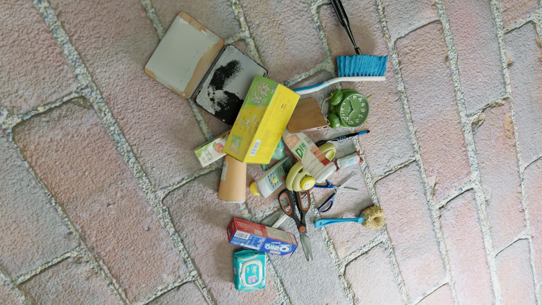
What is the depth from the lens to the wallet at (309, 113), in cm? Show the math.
Opposite edges: (287, 125), (327, 125)
Physical span parallel to the image plane ≈ 11.3 cm
Span in the image = 327 − 287 = 40 px
Focal length ≈ 390 px
Depth = focal length × physical span ÷ span in the image = 390 × 11.3 ÷ 40 = 110.2 cm
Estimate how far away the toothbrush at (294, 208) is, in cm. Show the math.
Opposite edges: (299, 190), (299, 232)
Physical span parallel to the image plane ≈ 12.6 cm
Span in the image = 232 − 190 = 42 px
Depth = focal length × physical span ÷ span in the image = 390 × 12.6 ÷ 42 = 117.0 cm
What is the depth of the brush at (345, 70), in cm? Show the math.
Opposite edges: (293, 89), (383, 74)
Physical span parallel to the image plane ≈ 25.8 cm
Span in the image = √((383 − 293)² + (89 − 74)²) = 91 px
Depth = focal length × physical span ÷ span in the image = 390 × 25.8 ÷ 91 = 110.6 cm
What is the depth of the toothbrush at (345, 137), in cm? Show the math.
Opposite edges: (315, 144), (368, 130)
Physical span parallel to the image plane ≈ 16.7 cm
Span in the image = √((368 − 315)² + (144 − 130)²) = 55 px
Depth = focal length × physical span ÷ span in the image = 390 × 16.7 ÷ 55 = 118.4 cm
